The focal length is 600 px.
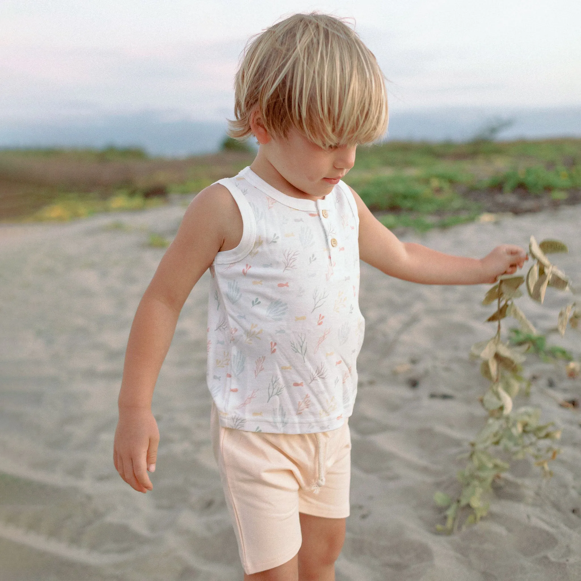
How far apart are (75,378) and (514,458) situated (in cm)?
228

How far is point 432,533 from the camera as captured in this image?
1941 millimetres

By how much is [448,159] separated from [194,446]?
941 centimetres

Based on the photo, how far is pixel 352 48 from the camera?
4.31 ft

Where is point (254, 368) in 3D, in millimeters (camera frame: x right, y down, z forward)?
(-86, 184, 1410)

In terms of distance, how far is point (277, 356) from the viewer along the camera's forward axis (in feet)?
4.61

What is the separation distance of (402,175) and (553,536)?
6.92m

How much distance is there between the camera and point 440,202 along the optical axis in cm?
688

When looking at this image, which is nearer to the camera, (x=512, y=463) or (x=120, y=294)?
(x=512, y=463)

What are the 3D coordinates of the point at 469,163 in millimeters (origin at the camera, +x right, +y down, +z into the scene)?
(2840, -2015, 9484)

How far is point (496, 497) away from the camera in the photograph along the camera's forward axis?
2.04 metres

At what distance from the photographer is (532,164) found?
858cm

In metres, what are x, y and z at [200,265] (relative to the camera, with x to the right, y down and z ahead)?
(-0.21, -0.06, 1.38)

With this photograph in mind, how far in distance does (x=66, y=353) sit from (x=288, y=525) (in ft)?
8.46

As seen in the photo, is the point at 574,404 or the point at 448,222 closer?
the point at 574,404

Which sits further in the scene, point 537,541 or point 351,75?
point 537,541

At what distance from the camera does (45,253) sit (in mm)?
6344

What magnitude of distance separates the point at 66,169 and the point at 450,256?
34.5ft

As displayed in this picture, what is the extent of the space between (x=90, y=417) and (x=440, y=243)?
138 inches

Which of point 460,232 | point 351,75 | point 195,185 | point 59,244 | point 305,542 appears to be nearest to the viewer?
point 351,75

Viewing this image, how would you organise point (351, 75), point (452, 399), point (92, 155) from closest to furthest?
1. point (351, 75)
2. point (452, 399)
3. point (92, 155)

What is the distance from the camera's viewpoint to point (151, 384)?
4.51ft

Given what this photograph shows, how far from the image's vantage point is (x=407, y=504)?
2.08 metres
